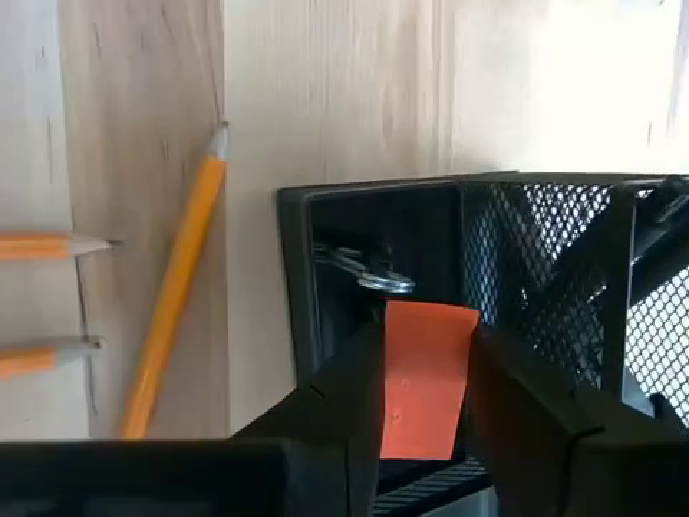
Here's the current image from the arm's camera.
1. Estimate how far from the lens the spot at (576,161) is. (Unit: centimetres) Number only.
21.8
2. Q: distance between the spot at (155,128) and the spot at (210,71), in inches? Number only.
1.0
